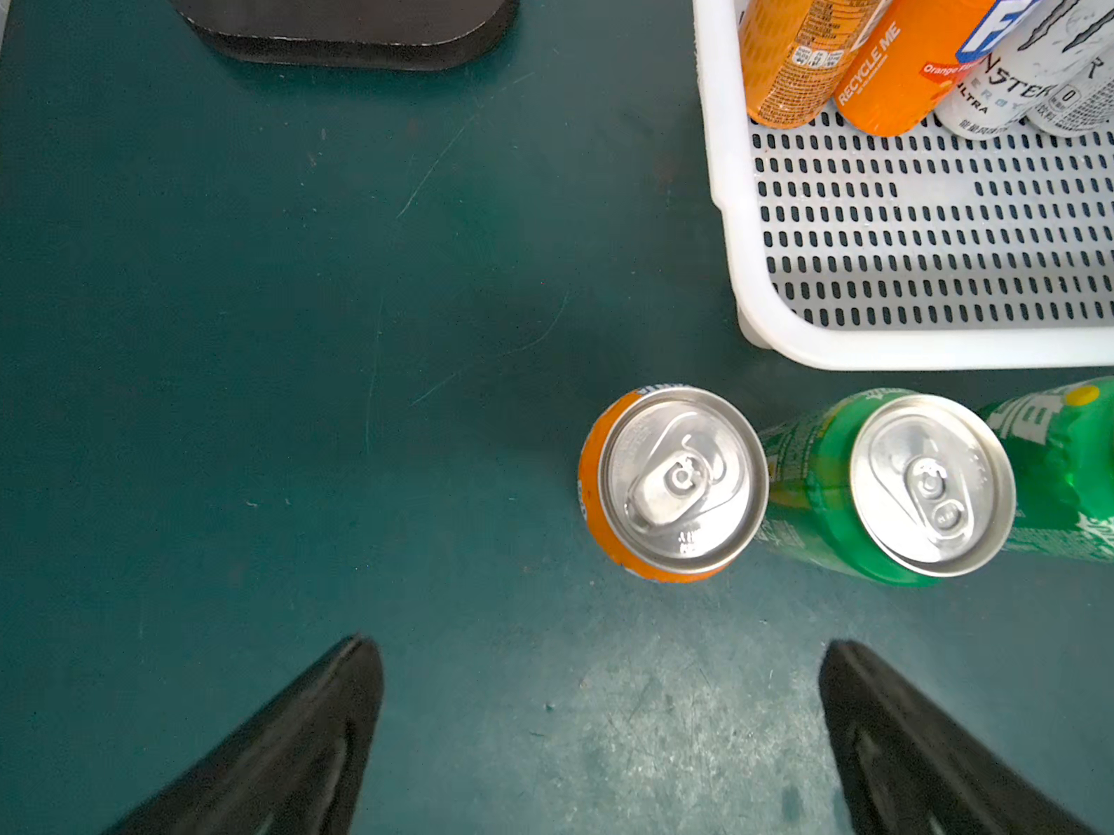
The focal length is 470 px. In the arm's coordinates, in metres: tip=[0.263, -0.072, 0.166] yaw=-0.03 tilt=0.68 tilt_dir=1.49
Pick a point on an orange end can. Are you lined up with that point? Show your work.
Orange end can: at (676, 482)
Spot straight below the gripper: (589, 572)
Error right in the picture ≈ 0.025 m
Error up in the picture ≈ 0.038 m
Picture right, in the arm's axes = (cos(yaw), sin(yaw)) = (cos(-0.03), sin(-0.03)) = (1.000, -0.030)
Picture up, in the arm's axes = (-sin(yaw), cos(yaw)) = (0.030, 1.000)
Move = error right × picture right + error up × picture up = 0.025 × (1.000, -0.030) + 0.038 × (0.030, 1.000) = (0.026, 0.037) m
Goal = tip + move = (0.263, -0.072) + (0.026, 0.037) = (0.289, -0.035) m
Length of the move = √(0.026² + 0.037²) = 0.045 m
Lined up (within 0.02 m)? 0.045 ≥ 0.02, so no
